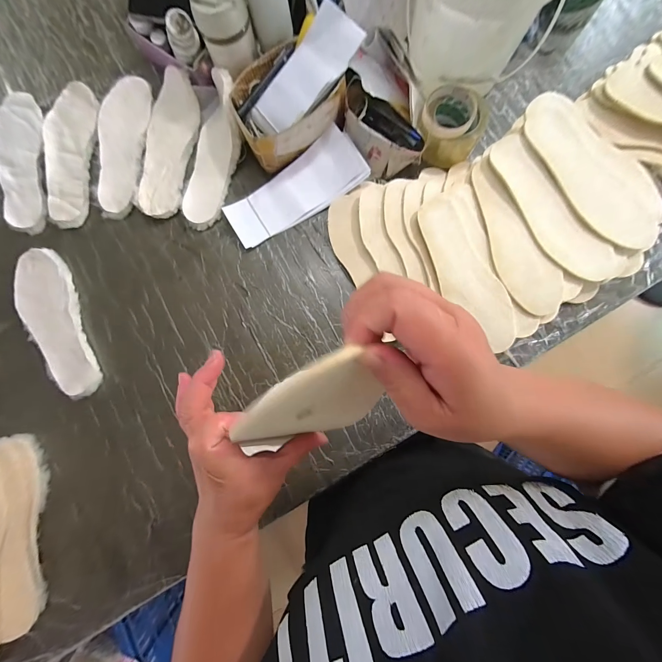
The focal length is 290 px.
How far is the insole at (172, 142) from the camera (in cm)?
54.3
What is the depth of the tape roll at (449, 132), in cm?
51.0
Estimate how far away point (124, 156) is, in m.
0.544
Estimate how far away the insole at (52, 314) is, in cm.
51.4
